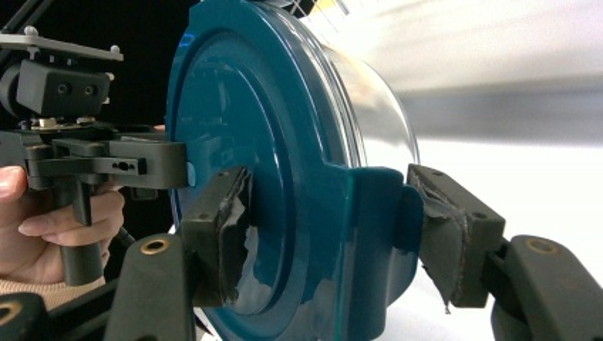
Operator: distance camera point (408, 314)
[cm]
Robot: Roughly 21.2 cm from the viewpoint.
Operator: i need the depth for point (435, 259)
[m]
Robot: 0.075 m from the camera.
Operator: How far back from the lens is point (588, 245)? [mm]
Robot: Roughly 172 mm.
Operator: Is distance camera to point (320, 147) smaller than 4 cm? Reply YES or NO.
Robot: NO
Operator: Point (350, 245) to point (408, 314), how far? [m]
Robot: Around 0.180 m, point to point.
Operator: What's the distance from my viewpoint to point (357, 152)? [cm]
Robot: Somewhere near 7.6 cm.
